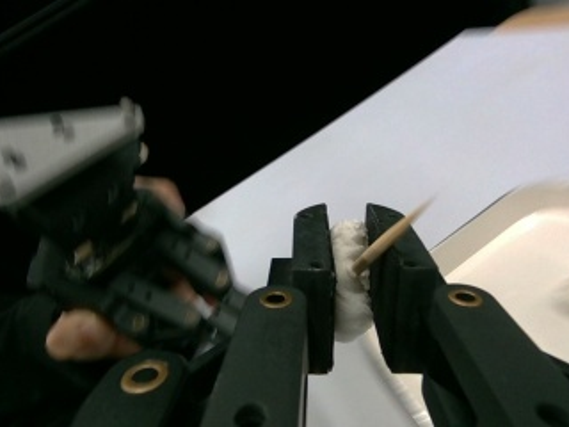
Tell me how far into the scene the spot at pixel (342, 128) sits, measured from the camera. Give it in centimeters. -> 50.6 centimeters.
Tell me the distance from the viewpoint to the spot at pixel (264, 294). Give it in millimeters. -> 72 millimeters.
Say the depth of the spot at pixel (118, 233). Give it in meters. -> 0.207 meters.
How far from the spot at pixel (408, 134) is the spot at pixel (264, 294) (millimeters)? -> 369 millimeters.
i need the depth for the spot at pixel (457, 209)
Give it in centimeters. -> 27.1 centimeters.
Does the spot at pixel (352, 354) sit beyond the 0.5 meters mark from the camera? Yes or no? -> No.
